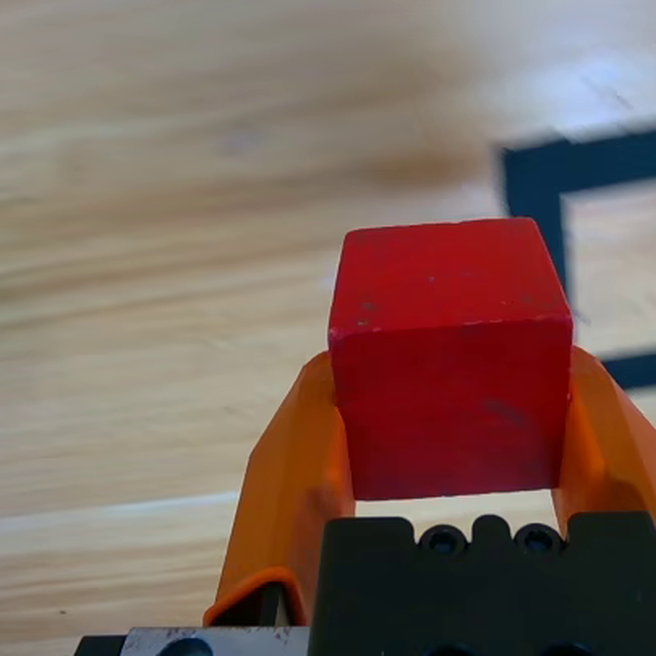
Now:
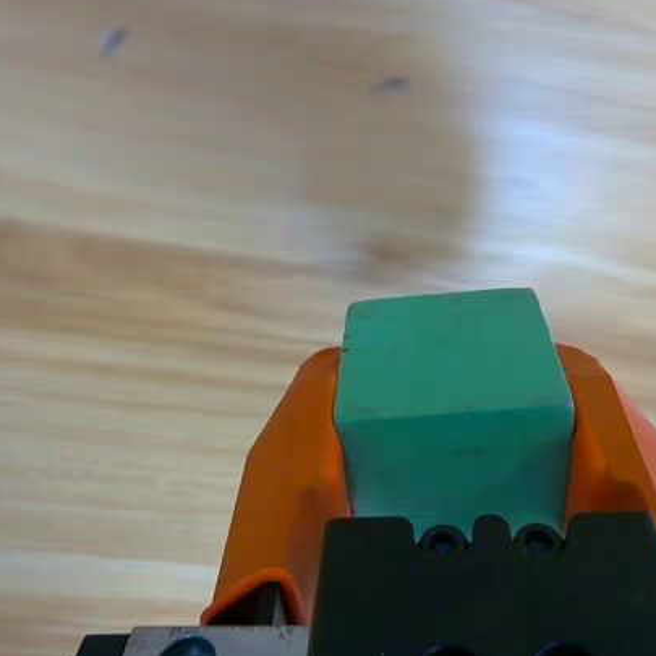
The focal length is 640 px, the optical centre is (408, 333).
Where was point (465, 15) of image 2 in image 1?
out of view
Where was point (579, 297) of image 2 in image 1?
[110, 168]
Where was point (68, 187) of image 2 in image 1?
out of view
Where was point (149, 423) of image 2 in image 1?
out of view
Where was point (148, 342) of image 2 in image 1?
out of view
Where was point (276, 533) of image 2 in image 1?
on the gripper
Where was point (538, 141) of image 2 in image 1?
out of view
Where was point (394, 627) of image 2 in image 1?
on the gripper
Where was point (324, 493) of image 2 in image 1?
on the gripper
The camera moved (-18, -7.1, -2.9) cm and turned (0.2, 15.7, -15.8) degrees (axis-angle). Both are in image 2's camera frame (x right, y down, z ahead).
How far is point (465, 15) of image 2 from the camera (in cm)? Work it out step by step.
In image 1: out of view, so can't triangulate
Depth by eye ≈ 15.4 cm
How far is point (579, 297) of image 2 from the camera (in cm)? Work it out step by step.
In image 1: (110, 168)
Lens distortion: small
Without the rotation = (110, 168) rotated by (-0.2, -15.7, 15.8) degrees = (-66, 26)
Disparity in x = -66 − 579 = -645 px
Pixels from centre = -66 − 408 = -474 px
Depth = (focal length × move right − pixels from centre × move ahead) ÷ disparity = (640 × (-18) − (-474) × (-2.9)) ÷ (-645) = (-11520 − 1374.6) ÷ (-645) = -12894.6 ÷ (-645) = 20.0 cm
